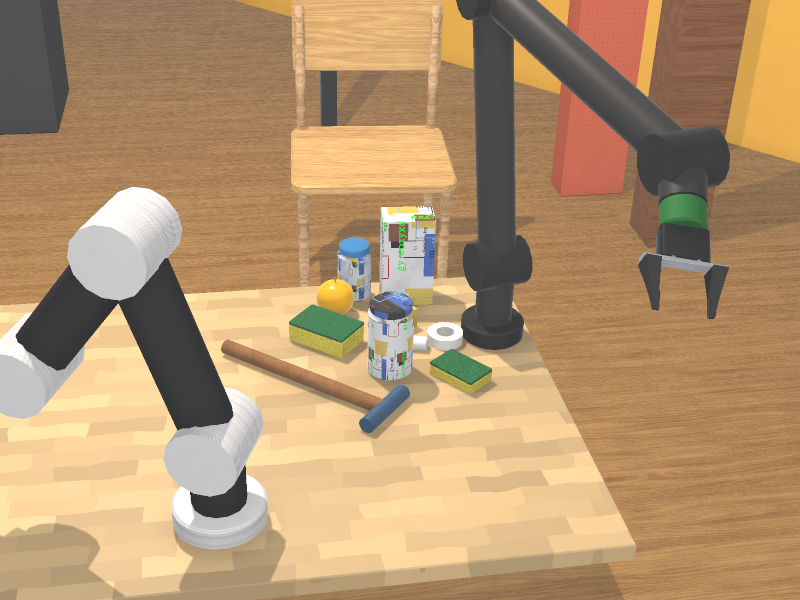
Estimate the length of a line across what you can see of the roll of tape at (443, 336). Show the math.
Physical span ≈ 6.1 cm
Edges: (427, 336), (462, 336)
Span in the image = 462 − 427 = 35 px
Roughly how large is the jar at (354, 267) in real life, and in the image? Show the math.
Physical span ≈ 11.9 cm
Edges: (354, 237), (354, 301)
Span in the image = 301 − 237 = 64 px
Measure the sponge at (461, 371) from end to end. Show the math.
Physical span ≈ 9.6 cm
Edges: (435, 358), (485, 383)
Span in the image = √((485 − 435)² + (383 − 358)²) = 56 px
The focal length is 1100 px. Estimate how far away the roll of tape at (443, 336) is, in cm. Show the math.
Depth = focal length × physical span / span in the image = 1100 × 6.1 / 35 = 191.7 cm
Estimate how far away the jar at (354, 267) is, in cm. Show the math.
Depth = focal length × physical span / span in the image = 1100 × 11.9 / 64 = 204.5 cm
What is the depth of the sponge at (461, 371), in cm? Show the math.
Depth = focal length × physical span / span in the image = 1100 × 9.6 / 56 = 188.6 cm
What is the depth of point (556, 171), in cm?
394.1
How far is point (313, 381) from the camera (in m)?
1.790
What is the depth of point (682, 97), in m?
3.338
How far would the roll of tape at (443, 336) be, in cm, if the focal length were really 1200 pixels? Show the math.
Depth = focal length × physical span / span in the image = 1200 × 6.1 / 35 = 209.1 cm
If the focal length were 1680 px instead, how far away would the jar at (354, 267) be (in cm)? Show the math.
Depth = focal length × physical span / span in the image = 1680 × 11.9 / 64 = 312.4 cm
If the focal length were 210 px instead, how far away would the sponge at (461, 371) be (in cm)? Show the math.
Depth = focal length × physical span / span in the image = 210 × 9.6 / 56 = 36.0 cm
